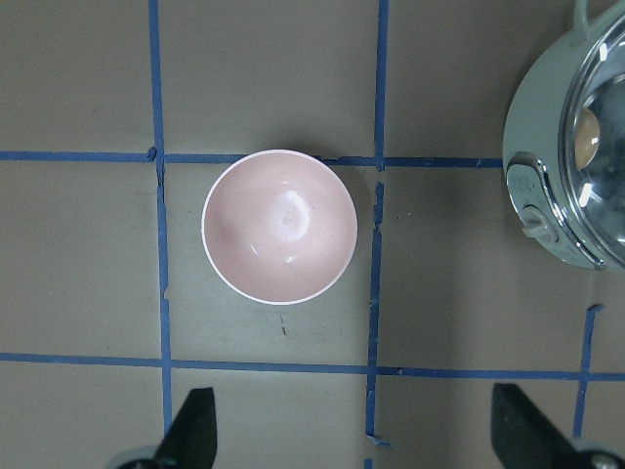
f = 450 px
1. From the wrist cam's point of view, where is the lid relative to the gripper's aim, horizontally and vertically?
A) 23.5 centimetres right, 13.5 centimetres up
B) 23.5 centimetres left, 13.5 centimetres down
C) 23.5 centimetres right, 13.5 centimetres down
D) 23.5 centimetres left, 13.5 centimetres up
A
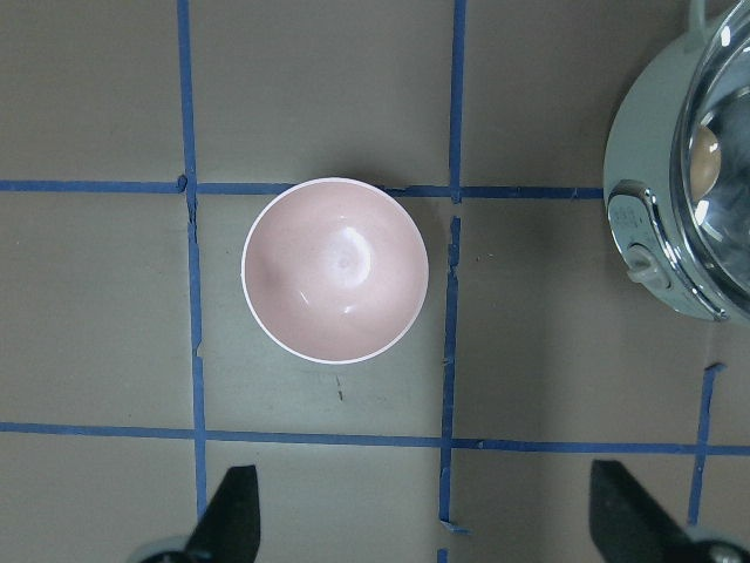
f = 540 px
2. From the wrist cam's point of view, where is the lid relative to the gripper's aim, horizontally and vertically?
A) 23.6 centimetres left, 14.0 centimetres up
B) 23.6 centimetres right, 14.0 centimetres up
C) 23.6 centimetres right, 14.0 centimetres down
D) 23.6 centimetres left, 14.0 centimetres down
B
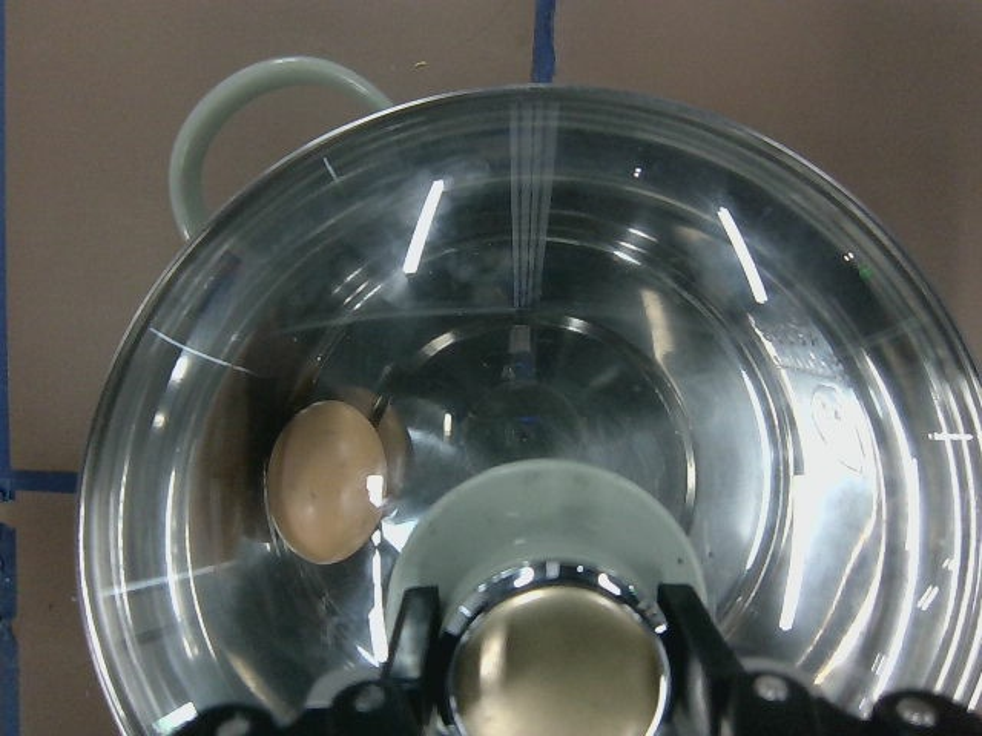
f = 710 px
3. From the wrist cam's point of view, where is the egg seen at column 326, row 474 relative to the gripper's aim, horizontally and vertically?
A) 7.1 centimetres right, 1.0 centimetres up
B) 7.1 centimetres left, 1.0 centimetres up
B
